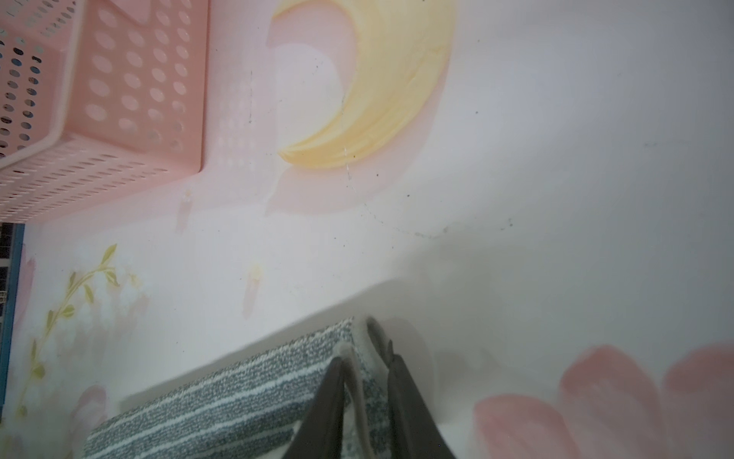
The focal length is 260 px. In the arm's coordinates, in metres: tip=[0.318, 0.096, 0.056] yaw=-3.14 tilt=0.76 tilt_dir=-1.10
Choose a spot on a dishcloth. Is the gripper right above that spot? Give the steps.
Dishcloth: pixel (237, 397)
Where the gripper would land: (397, 346)
Error right in the picture: about -0.092 m
Error up in the picture: about -0.032 m
Picture right, in the arm's axes = (cos(yaw), sin(yaw)) = (cos(-3.14), sin(-3.14)) = (-1.000, -0.002)
Picture up, in the arm's axes = (-sin(yaw), cos(yaw)) = (0.002, -1.000)
Move = error right * picture right + error up * picture up = -0.092 * (-1.000, -0.002) + (-0.032) * (0.002, -1.000) = (0.092, 0.032) m
New position = tip + move = (0.318, 0.096) + (0.092, 0.032) = (0.410, 0.128) m
Length of the move = sqrt(0.092^2 + 0.032^2) = 0.097 m
Lined up (within 0.02 m)? 0.097 >= 0.02, so no
